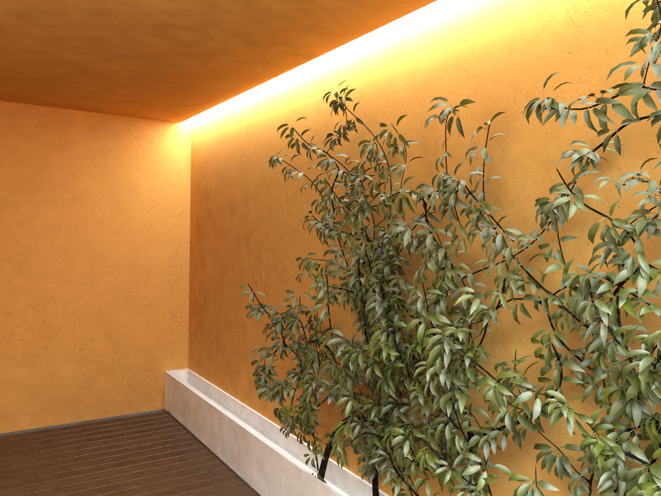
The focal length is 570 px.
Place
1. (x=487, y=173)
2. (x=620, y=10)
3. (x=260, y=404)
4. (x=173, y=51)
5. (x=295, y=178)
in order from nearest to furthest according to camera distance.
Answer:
1. (x=620, y=10)
2. (x=487, y=173)
3. (x=173, y=51)
4. (x=295, y=178)
5. (x=260, y=404)

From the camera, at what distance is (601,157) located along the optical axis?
2089mm

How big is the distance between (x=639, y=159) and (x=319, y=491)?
2.50m

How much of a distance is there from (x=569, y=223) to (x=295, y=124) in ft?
7.79

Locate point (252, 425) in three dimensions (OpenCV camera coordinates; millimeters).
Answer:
(-641, 1460, 4718)

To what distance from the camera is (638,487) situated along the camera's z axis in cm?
164

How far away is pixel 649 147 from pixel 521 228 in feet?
1.99

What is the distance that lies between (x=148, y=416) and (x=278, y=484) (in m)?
2.40

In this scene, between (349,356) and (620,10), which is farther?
(349,356)

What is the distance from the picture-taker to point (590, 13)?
7.23 feet

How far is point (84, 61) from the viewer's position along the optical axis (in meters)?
3.85

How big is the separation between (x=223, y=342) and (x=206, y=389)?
2.10ft

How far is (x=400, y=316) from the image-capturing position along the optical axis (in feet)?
9.07

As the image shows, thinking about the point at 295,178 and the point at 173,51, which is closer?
the point at 173,51

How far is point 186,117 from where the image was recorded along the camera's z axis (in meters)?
5.69

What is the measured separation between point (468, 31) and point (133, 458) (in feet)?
13.3

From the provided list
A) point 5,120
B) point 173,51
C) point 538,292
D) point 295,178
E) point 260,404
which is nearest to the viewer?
point 538,292

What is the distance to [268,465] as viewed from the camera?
3.95 meters

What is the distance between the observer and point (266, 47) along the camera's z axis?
349cm

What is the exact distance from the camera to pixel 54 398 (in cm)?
543

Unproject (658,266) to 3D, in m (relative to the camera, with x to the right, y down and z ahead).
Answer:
(1.14, 0.06, 1.99)

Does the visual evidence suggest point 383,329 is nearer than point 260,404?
Yes

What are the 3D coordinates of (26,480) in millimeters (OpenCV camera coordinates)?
(-2240, 1713, 4213)
